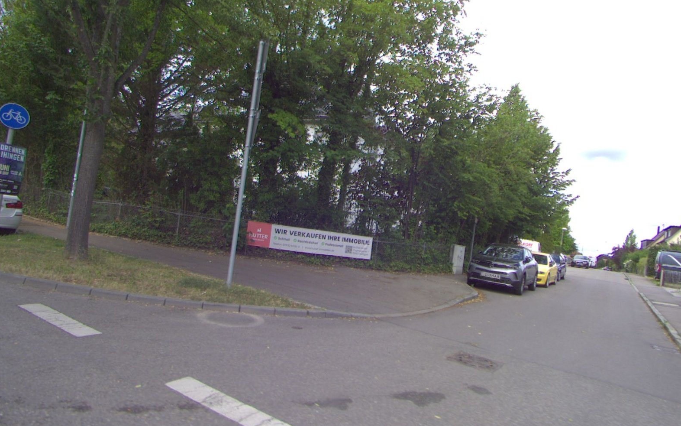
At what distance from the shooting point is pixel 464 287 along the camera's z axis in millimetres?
12597

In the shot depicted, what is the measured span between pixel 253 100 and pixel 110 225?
8.64 m

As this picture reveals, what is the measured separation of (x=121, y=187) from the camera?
15.6 m

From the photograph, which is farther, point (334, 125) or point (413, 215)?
point (413, 215)

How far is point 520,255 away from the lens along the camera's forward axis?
49.3 feet

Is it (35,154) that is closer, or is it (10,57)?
(10,57)

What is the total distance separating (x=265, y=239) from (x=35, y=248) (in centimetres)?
550

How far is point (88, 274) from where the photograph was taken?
700cm

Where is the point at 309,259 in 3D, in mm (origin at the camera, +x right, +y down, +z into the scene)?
(-922, 1373, 13078)

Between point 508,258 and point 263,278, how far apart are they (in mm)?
8345

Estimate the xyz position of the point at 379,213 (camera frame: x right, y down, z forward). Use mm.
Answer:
(1250, 18, 13552)

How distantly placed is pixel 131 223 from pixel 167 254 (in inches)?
116

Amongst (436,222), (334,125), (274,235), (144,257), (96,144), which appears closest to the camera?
(96,144)

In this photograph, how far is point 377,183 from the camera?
1416cm

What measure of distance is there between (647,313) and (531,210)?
7.65 meters

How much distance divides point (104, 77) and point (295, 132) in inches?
168

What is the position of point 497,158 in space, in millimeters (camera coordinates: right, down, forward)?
(6724, -2241, 17938)

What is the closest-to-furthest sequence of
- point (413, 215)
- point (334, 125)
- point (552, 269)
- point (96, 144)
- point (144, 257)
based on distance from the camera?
point (96, 144) < point (144, 257) < point (334, 125) < point (413, 215) < point (552, 269)

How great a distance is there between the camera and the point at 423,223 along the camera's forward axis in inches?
619

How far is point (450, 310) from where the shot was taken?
9.18 meters

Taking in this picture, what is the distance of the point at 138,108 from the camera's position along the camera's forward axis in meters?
16.1

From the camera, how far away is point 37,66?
48.9ft
